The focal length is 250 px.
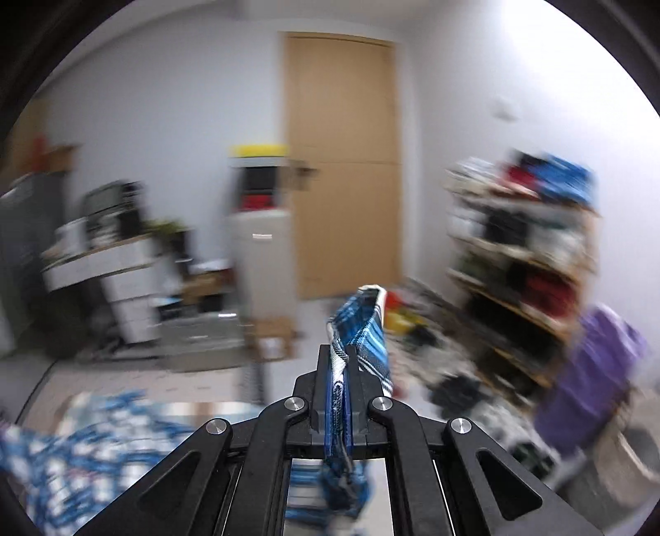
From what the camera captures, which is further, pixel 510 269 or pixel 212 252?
pixel 212 252

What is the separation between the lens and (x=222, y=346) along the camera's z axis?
1.171m

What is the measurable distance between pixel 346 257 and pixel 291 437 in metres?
1.846

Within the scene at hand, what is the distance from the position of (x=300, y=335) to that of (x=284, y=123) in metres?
1.395

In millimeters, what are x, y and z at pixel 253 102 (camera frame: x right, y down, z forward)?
(-597, -1226, 1316)

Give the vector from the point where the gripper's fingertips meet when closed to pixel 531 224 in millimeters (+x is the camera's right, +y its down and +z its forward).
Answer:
(628, -241, 534)

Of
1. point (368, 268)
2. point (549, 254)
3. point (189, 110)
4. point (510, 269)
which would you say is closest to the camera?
point (549, 254)

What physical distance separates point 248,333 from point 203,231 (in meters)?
0.829

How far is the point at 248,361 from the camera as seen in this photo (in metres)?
1.256

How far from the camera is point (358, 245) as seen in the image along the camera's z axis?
1890mm

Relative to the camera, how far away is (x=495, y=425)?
705 mm

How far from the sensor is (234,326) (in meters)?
1.147

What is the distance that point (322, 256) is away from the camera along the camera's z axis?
6.057ft

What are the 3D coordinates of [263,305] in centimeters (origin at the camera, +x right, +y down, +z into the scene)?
(-43.2, 11.0, 135.2)

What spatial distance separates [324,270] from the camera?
1890 mm

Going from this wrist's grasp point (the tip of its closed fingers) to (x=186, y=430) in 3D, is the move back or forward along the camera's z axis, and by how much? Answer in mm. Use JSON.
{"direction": "forward", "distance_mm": 278}

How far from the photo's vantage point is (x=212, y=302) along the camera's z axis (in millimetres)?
1148

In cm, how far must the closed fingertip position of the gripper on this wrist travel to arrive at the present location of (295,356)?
128.4

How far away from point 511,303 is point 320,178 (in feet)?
4.570

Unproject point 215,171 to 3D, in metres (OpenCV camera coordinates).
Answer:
(-0.845, -0.759, 1.424)

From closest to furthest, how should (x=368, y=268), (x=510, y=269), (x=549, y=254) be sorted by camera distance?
(x=549, y=254) → (x=510, y=269) → (x=368, y=268)

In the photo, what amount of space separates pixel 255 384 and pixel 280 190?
1010 millimetres

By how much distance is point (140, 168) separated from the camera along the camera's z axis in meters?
1.226

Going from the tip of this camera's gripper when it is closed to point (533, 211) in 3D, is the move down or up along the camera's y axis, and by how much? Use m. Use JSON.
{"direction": "up", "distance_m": 0.281}

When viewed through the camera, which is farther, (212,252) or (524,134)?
(212,252)

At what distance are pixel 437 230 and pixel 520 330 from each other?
90.0 centimetres

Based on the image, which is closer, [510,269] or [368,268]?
[510,269]
